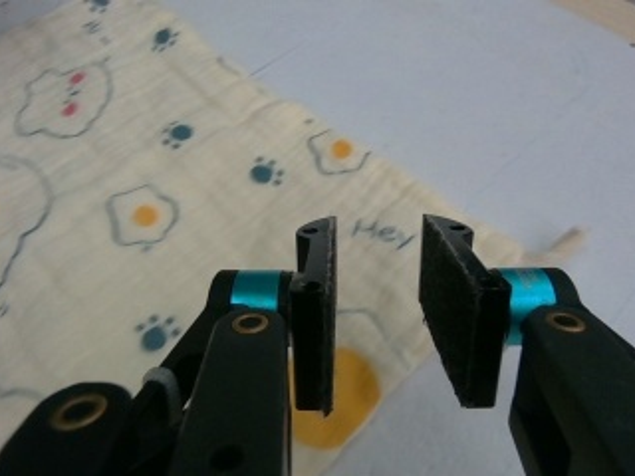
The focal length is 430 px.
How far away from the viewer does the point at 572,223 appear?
178 mm

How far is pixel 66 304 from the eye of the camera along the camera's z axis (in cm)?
16.9

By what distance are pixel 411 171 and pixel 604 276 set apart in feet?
0.291

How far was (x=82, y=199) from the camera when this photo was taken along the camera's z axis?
19.4 centimetres

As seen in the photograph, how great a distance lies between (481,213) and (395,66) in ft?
0.326

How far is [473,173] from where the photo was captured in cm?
19.3

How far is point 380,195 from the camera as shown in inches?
7.42

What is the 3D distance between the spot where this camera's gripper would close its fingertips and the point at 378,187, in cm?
8.5

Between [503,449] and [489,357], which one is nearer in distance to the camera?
[489,357]

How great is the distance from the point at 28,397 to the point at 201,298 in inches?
2.58

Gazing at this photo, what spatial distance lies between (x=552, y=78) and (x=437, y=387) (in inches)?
6.96

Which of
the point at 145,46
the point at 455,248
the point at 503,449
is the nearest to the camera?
the point at 455,248

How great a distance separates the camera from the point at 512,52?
0.234m

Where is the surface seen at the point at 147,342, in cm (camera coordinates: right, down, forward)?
(-6.2, 3.8, 16.0)

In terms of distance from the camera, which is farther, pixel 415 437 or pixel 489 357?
pixel 415 437

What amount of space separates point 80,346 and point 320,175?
0.382ft

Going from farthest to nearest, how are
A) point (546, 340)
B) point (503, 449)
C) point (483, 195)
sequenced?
point (483, 195) > point (503, 449) > point (546, 340)

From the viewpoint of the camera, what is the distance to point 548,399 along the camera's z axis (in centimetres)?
6.0

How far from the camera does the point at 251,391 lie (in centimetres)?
5.4

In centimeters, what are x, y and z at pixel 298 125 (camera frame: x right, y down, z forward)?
(-0.9, -5.5, 21.1)

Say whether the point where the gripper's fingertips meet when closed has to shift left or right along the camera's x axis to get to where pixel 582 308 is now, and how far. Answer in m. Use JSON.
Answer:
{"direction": "right", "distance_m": 0.032}

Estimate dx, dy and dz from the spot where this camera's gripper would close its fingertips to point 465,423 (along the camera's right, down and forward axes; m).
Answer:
(0.036, 0.055, 0.029)

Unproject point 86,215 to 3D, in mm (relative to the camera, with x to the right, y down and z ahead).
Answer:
(-99, -10, 189)

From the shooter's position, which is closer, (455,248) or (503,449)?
(455,248)

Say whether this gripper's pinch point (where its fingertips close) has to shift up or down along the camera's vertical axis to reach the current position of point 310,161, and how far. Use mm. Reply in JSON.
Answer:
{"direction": "up", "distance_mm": 42}

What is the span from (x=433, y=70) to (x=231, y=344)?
0.210 meters

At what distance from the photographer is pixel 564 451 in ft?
0.196
